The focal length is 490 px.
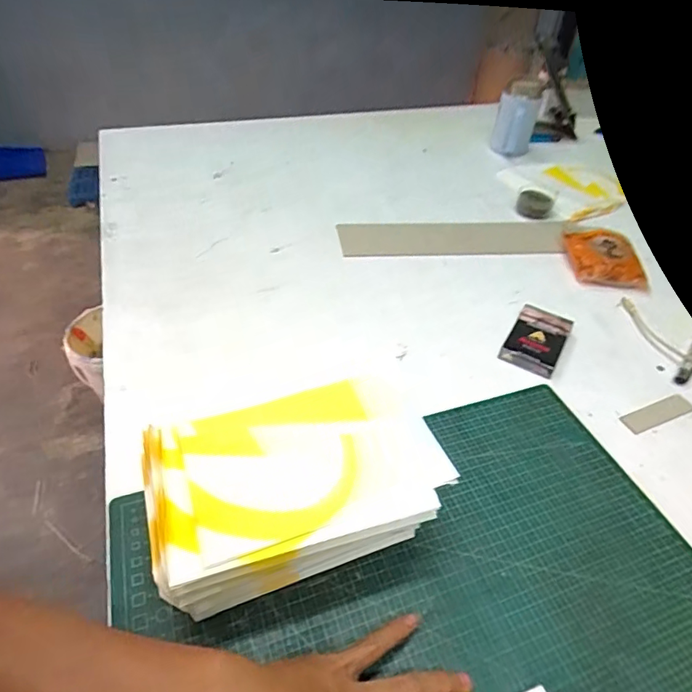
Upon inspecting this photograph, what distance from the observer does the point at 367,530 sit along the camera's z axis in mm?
329

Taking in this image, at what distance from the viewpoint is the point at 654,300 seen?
2.237ft

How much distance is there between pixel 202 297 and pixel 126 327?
0.327ft

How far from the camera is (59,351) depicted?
1596 mm

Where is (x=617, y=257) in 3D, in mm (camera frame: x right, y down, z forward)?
(384, -125, 698)

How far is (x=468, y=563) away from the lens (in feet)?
1.31

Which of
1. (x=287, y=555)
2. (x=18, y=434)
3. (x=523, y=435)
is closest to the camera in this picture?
(x=287, y=555)

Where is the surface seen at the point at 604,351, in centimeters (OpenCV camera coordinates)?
(31.4, 0.7, 60.0)

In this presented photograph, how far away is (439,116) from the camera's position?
1.05 m

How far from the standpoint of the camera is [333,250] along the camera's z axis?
2.359ft

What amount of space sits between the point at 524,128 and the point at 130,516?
3.072 feet

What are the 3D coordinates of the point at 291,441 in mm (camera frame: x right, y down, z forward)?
(-41, 71, 369)

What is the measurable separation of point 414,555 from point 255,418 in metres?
0.17

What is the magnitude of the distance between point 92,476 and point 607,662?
1.24m

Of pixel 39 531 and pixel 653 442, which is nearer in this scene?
pixel 653 442

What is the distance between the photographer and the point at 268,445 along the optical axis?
0.36 meters

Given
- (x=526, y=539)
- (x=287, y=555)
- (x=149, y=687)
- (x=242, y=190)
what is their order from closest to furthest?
(x=149, y=687)
(x=287, y=555)
(x=526, y=539)
(x=242, y=190)

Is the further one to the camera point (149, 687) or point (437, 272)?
point (437, 272)

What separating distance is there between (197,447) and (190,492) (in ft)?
0.12

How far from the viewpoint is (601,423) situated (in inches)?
20.36

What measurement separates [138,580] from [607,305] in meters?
0.63

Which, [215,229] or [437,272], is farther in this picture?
[215,229]

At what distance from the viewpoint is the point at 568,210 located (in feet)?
2.68
